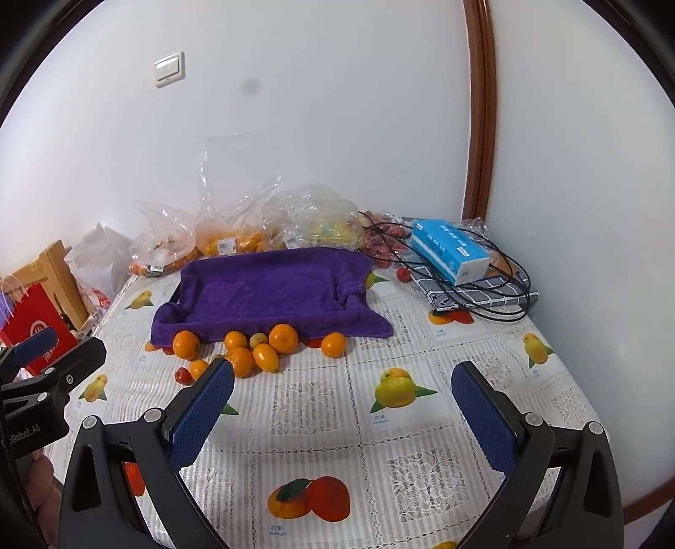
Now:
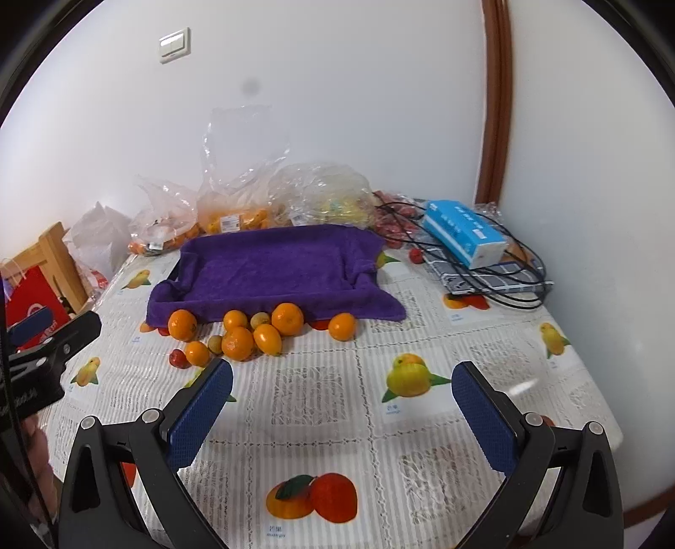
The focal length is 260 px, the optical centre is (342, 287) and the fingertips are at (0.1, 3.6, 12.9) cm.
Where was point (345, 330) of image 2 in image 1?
[336, 348]
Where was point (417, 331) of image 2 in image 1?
[403, 347]
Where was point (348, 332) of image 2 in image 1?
[339, 350]
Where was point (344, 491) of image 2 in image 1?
[337, 493]
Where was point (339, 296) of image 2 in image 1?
[330, 317]
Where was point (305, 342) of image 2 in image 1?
[300, 359]
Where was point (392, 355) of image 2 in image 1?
[380, 370]
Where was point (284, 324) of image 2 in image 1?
[280, 344]
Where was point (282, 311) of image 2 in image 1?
[278, 332]
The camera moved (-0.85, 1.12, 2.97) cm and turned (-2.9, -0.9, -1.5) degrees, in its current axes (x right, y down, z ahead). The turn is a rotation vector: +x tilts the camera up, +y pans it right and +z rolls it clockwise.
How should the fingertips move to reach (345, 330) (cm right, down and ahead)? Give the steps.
In image 1: (336, 348)
Lens distortion: small
Without the rotation = (336, 348) rotated by (2.9, 0.9, 1.5) degrees = (339, 334)
Parallax in x = 339 − 345 = -6 px, too small to triangulate
Estimated depth ≈ 31.4 cm
Right of the camera = (x − centre x) × depth ÷ focal length = (345 − 342) × 31.4 ÷ 260 = 0.4 cm
Down from the camera = (y − centre y) × depth ÷ focal length = (330 − 287) × 31.4 ÷ 260 = 5.2 cm
Offset = (right, down, depth) − fingertips = (0.4, 5.2, 31.4) − (0.1, 3.6, 12.9) = (0.3, 1.6, 18.5) cm
Between the fingers? no
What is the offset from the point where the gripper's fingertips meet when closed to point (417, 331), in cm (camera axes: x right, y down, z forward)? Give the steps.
In image 1: (403, 347)
Lens distortion: small
Without the rotation = (403, 347) rotated by (2.9, 0.9, 1.5) degrees = (405, 335)
Parallax in x = 405 − 417 = -12 px
Pixels from centre = 405 − 342 = 63 px
Depth = (focal length × move right − pixels from centre × move ahead) ÷ parallax = (260 × (-0.85) − 63 × 2.97) ÷ (-12) = (-221 − 187.11) ÷ (-12) = -408.11 ÷ (-12) = 34.0 cm
Right of the camera ≈ 10.1 cm
Down from the camera ≈ 5.9 cm
Offset = (right, down, depth) − fingertips = (10.1, 5.9, 34.0) − (0.1, 3.6, 12.9) = (10.0, 2.3, 21.1) cm
Between the fingers? no
